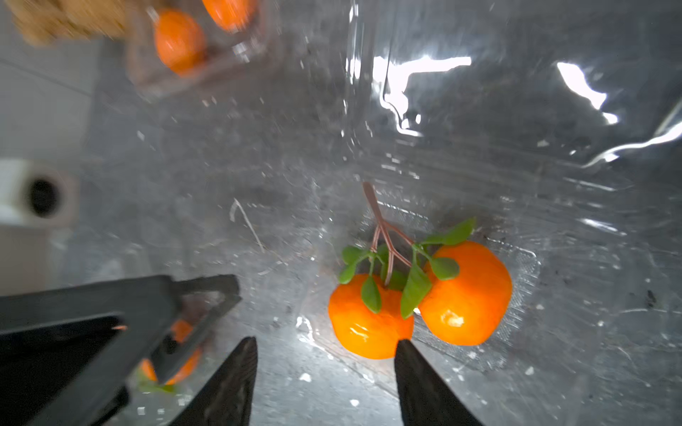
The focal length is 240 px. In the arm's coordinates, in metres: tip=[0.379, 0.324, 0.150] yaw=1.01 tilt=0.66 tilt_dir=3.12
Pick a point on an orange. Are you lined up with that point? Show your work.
Orange: pixel (368, 332)
Where the gripper would land if lowered straight down: (369, 303)
Offset right in the image ≈ 0.000 m
Offset up in the image ≈ -0.018 m
Image right, in the arm's axes = (cos(yaw), sin(yaw)) = (cos(1.01), sin(1.01)) = (0.532, 0.847)
Image up, in the arm's axes = (-sin(yaw), cos(yaw)) = (-0.847, 0.532)
Move = offset right × image right + offset up × image up = 0.000 × (0.532, 0.847) + (-0.018) × (-0.847, 0.532) = (0.015, -0.010) m
New position = tip + move = (0.379, 0.324) + (0.015, -0.010) = (0.394, 0.314) m
Length of the move = √(0.015² + (-0.010)²) = 0.018 m
Lined up (within 0.02 m)? 0.018 < 0.02, so yes
